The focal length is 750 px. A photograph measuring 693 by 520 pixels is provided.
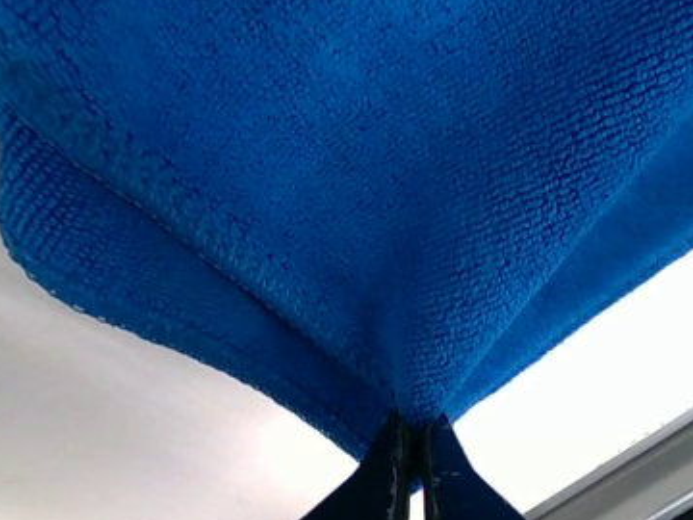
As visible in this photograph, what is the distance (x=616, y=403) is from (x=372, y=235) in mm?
109

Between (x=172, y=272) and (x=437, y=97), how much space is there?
0.173ft

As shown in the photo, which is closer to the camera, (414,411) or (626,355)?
(414,411)

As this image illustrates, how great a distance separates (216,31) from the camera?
11.3 cm

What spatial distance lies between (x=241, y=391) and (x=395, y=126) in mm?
80

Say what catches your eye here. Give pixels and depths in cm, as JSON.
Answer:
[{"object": "cloth", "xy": [436, 101], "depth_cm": 12.4}]

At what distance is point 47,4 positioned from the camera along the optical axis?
0.103 meters

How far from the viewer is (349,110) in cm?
12.4

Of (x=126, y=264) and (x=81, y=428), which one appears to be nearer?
(x=126, y=264)

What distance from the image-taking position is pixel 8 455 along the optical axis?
17.8 cm

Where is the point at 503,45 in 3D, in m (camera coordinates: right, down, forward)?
(0.025, -0.034, 0.119)

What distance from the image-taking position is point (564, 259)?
144mm

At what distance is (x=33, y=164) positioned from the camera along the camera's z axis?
0.377 feet

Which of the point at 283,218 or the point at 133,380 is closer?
the point at 283,218

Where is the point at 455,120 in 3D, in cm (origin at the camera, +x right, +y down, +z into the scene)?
(1.8, -2.3, 12.5)

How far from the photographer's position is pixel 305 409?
0.480 feet

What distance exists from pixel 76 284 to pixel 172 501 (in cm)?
9.5

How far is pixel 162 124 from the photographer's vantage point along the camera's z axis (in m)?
0.117
